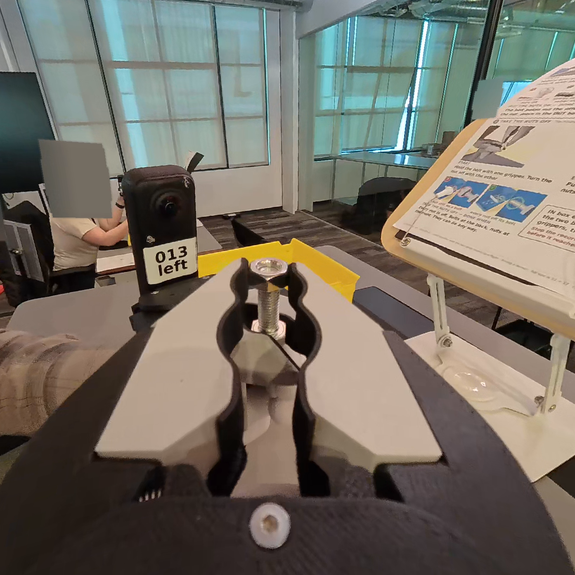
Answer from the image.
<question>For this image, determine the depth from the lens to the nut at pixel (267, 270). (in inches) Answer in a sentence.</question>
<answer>The nut at pixel (267, 270) lies at roughly 5.6 inches from the camera.</answer>
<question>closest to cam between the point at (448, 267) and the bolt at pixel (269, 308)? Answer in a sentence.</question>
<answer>Looking at the point at (448, 267) and the bolt at pixel (269, 308), what sits nearer the lens is the bolt at pixel (269, 308).</answer>
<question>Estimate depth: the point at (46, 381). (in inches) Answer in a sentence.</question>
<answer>From the look of it, the point at (46, 381) is 12.2 inches from the camera.</answer>
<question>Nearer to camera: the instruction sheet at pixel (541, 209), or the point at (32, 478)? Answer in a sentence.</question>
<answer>Of the instruction sheet at pixel (541, 209) and the point at (32, 478), nearest the camera position is the point at (32, 478).</answer>
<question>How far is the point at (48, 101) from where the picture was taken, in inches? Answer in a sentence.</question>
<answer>Relative to the camera, the point at (48, 101) sits at a depth of 157.9 inches.</answer>
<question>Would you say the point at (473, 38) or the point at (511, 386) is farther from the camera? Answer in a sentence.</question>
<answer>In terms of distance to the camera, between the point at (473, 38) and the point at (511, 386) the larger belongs to the point at (473, 38).</answer>
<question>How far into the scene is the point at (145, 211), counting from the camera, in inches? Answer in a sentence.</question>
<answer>The camera is separated from the point at (145, 211) by 8.2 inches.</answer>
